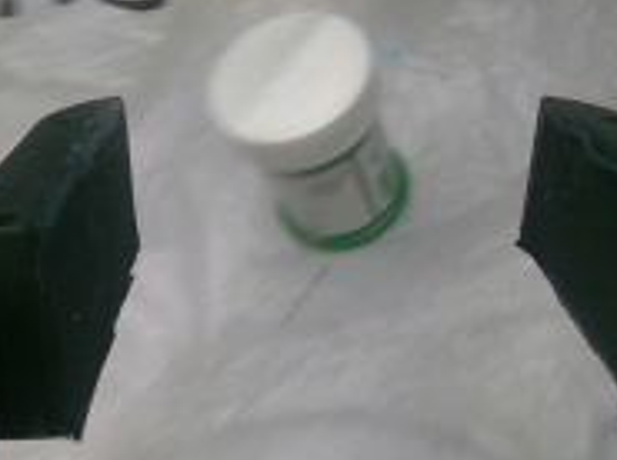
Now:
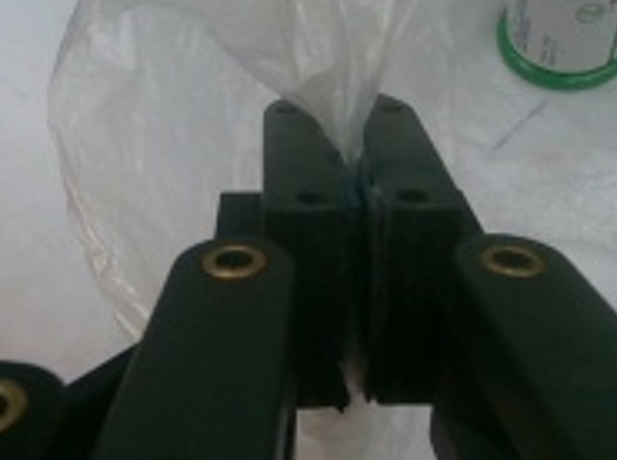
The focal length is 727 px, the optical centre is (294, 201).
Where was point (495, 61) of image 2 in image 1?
[276, 232]
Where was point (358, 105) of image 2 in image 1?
hidden
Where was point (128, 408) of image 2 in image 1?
on the gripper
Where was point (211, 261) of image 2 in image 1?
on the gripper
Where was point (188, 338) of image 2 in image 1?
on the gripper
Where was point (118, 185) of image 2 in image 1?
out of view
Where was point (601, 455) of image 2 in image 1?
on the gripper
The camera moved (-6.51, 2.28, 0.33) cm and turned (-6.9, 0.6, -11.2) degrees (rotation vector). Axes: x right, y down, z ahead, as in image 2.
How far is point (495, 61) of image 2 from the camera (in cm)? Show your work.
Match in image 1: (276, 232)
Lens distortion: small
Without the rotation = (276, 232) rotated by (6.9, -0.6, 11.2) degrees = (271, 140)
Parallax in x = 271 - 495 = -224 px
Pixels from centre = 271 - 294 = -23 px
Depth = (focal length * move right - pixels from centre * move ahead) / parallax = (727 * (-6.51) - (-23) * 0.33) / (-224) = (-4732.77 - (-7.59)) / (-224) = -4725.18 / (-224) = 21.1 cm
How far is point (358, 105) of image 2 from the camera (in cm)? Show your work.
Match in image 1: hidden, so can't triangulate
Depth ~ 12.0 cm
